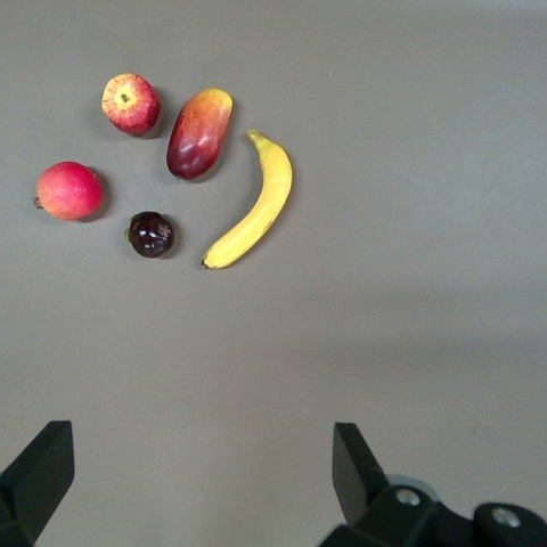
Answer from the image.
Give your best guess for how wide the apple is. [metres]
0.072 m

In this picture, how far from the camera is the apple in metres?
0.538 m

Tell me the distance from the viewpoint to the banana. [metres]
0.562 m

